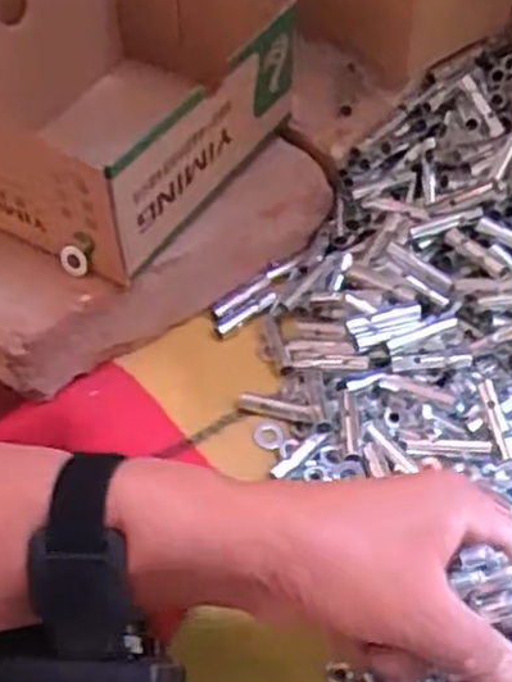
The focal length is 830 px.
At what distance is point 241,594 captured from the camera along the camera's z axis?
0.984ft

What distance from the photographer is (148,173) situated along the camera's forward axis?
434 millimetres

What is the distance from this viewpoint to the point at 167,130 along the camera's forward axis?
43.5 cm

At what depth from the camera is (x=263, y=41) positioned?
49.6 centimetres

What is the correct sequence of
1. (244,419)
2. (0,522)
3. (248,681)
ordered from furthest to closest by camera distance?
(244,419) → (248,681) → (0,522)

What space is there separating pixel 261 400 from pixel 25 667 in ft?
0.658

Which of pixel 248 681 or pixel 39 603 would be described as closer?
pixel 39 603

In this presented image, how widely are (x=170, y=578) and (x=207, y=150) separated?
263mm

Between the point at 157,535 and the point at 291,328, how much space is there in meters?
0.237

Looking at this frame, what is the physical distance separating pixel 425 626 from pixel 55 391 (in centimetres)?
27.1

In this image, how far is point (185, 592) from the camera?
30.8cm

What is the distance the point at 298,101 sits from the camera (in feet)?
1.838

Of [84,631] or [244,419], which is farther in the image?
[244,419]

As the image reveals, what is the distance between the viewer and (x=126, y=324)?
0.480 meters

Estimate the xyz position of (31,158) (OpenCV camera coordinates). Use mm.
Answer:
(-111, -87, 439)

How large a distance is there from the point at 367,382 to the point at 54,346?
0.172 metres

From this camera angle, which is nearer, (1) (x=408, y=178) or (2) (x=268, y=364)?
(2) (x=268, y=364)

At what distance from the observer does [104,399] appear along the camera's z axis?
1.531ft

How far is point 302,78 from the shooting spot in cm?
56.3

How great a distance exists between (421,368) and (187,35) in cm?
26.0

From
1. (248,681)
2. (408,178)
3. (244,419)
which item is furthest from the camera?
(408,178)

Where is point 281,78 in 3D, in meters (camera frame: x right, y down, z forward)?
(0.016, -0.151, 0.529)

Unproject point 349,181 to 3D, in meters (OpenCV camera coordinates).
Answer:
(0.059, -0.097, 0.549)
